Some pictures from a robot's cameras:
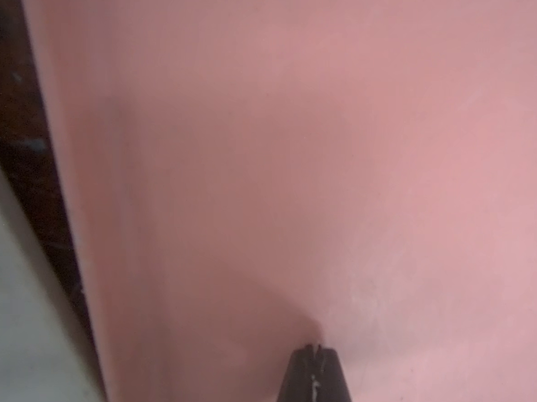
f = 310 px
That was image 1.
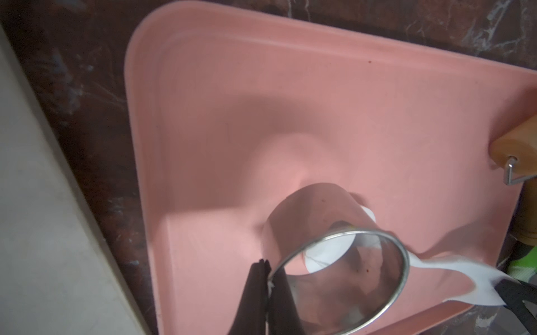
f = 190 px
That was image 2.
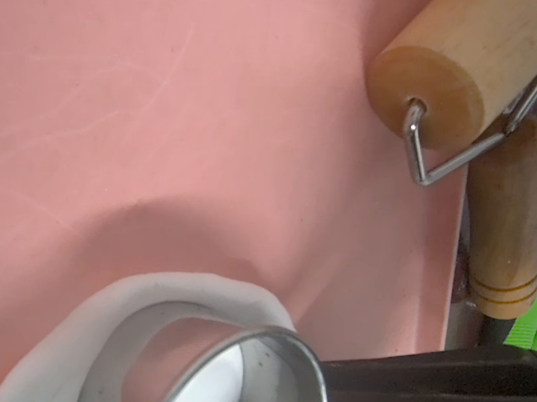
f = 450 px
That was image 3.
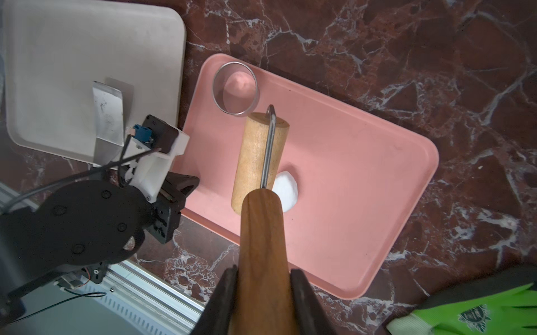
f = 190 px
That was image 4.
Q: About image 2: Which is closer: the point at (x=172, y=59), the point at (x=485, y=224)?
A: The point at (x=172, y=59).
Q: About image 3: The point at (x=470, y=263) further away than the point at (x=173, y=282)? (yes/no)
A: Yes.
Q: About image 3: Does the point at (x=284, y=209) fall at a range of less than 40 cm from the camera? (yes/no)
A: Yes.
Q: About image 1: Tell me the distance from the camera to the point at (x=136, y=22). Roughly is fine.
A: Approx. 8 cm.
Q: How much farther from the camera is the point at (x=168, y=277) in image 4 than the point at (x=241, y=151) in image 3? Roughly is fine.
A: 24 cm.
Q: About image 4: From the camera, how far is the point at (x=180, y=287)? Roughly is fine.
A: Approx. 38 cm.
